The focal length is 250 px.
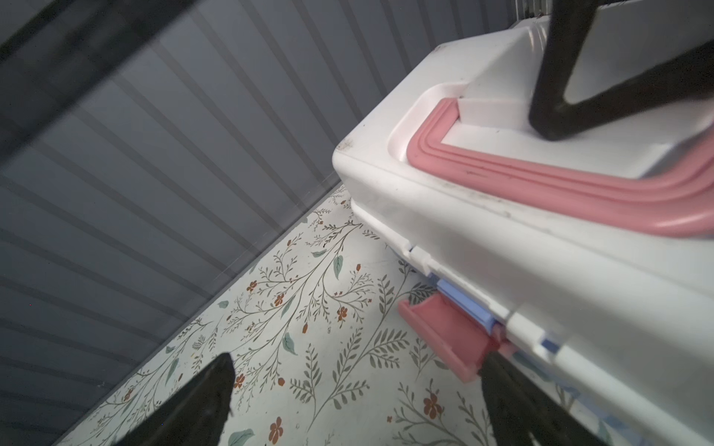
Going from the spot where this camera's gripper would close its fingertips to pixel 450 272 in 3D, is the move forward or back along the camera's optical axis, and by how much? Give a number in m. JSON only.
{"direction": "forward", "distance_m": 0.040}

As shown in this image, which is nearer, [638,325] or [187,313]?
[638,325]

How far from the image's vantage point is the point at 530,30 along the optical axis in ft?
0.476

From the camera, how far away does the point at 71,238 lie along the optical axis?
0.334 m

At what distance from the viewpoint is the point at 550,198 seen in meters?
0.084

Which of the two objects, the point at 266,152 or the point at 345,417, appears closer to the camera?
the point at 345,417

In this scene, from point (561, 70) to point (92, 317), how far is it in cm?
59.6

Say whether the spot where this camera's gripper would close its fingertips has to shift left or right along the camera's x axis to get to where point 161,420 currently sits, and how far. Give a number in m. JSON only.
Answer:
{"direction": "left", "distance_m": 0.049}

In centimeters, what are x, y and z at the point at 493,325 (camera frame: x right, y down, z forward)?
(6.5, 4.6, 12.0)

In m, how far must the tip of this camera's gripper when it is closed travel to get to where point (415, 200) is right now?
0.071

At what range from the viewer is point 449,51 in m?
0.187

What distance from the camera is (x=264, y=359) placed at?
10.89 inches

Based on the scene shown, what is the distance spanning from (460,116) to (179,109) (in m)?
0.349

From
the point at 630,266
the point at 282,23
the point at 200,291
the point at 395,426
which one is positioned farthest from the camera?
the point at 200,291

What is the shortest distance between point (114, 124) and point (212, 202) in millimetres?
138

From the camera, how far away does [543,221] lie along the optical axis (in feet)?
0.258

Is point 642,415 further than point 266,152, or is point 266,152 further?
point 266,152

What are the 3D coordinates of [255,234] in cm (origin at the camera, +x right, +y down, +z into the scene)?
(-17.9, 1.9, 43.9)

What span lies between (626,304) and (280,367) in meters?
0.273

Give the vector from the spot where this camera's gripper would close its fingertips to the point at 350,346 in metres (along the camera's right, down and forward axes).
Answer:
(-0.006, 0.055, 0.138)

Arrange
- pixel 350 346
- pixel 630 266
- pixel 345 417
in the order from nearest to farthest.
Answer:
pixel 630 266 < pixel 345 417 < pixel 350 346

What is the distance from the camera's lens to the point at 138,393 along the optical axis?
361 millimetres

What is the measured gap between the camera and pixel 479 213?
92 mm

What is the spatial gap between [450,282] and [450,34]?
45.9 centimetres

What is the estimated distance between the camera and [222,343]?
330mm

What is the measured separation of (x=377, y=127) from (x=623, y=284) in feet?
0.479

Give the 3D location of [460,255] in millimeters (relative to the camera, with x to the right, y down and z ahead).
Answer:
(46, 14, 113)
